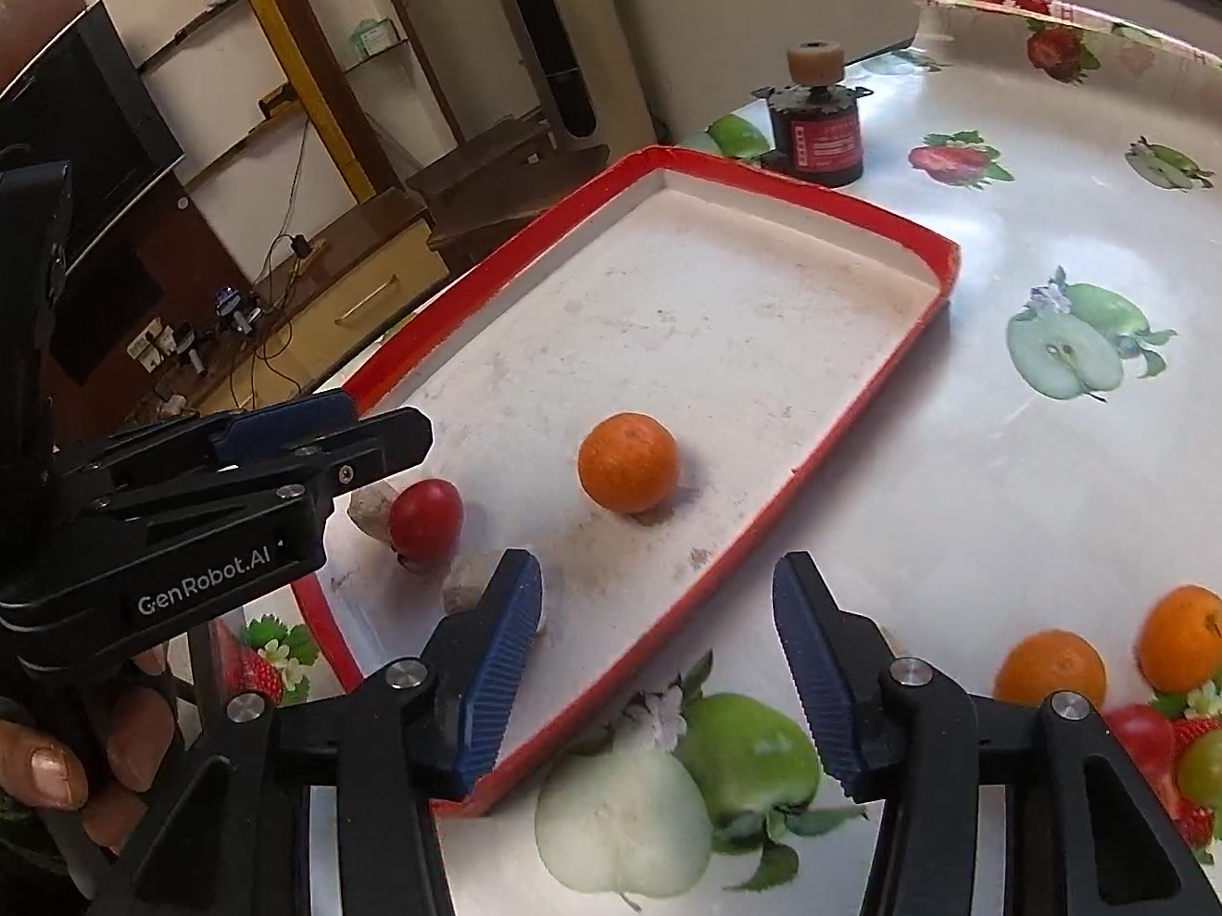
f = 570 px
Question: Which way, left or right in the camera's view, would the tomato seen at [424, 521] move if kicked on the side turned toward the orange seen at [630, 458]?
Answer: Left

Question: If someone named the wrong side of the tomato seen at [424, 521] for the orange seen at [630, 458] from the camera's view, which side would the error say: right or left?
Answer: Left

